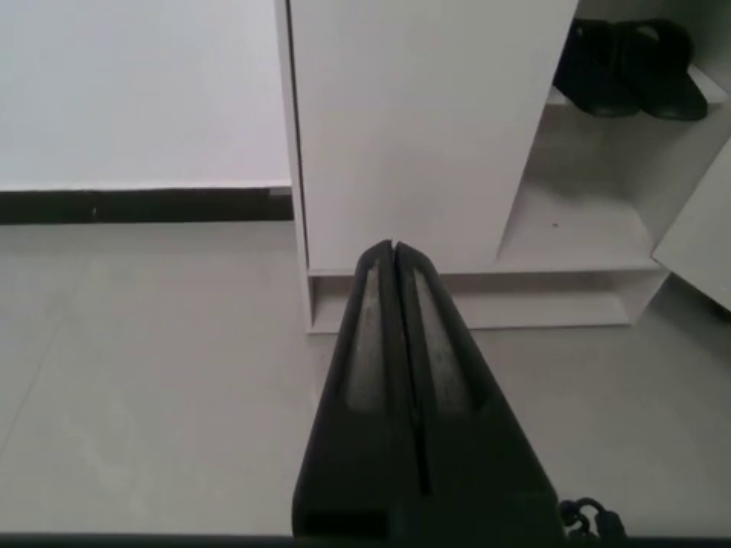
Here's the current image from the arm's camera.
the spot at (5, 334) further from lens than the spot at (676, 93)
Write 1 for yes and 0 for no.
1
the spot at (305, 274) further from lens than the spot at (280, 146)
Write 1 for yes and 0 for no.
0
the spot at (102, 280) further from lens than the spot at (370, 151)
Write 1 for yes and 0 for no.
1
